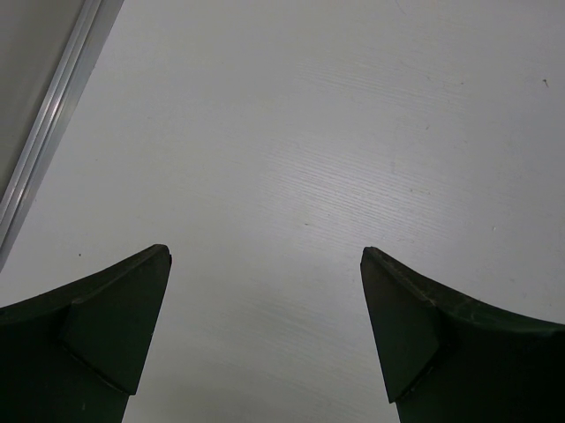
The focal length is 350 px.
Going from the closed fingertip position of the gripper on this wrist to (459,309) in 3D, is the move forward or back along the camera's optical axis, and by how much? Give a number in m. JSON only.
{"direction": "back", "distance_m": 0.070}

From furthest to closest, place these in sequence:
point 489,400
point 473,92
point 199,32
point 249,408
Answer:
1. point 199,32
2. point 473,92
3. point 249,408
4. point 489,400

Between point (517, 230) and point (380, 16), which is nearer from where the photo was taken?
point (517, 230)

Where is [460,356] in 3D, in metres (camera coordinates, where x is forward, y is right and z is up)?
(0.068, 0.037, -0.028)

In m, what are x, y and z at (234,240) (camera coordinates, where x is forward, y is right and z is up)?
(0.368, -0.044, -0.027)

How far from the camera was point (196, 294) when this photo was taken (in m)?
0.36

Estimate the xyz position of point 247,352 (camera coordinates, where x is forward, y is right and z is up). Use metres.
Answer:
(0.348, -0.028, -0.139)

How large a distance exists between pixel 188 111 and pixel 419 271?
306mm

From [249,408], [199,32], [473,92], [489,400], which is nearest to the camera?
[489,400]

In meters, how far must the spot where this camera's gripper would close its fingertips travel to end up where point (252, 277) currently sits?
0.22

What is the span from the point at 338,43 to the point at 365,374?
0.36 m

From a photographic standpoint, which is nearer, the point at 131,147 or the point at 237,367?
the point at 237,367

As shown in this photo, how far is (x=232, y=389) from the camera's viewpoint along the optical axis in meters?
0.34

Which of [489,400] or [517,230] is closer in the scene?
[489,400]

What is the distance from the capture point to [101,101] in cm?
40.5

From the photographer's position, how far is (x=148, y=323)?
0.13 metres

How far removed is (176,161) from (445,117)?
0.30m

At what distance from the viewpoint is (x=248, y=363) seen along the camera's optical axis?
346mm

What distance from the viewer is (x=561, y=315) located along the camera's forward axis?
1.091 ft

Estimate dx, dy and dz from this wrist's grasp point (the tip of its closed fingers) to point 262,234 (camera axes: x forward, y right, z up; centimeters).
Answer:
(21.7, -0.9, -0.4)

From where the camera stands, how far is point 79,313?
8.5cm

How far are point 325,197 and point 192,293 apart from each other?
172 mm

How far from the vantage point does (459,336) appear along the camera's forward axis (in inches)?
2.68

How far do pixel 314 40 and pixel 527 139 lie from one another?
256mm

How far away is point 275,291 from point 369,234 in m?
0.11

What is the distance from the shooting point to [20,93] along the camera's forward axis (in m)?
0.43

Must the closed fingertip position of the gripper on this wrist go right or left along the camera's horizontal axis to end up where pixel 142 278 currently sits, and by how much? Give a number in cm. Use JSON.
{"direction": "left", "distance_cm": 4.2}
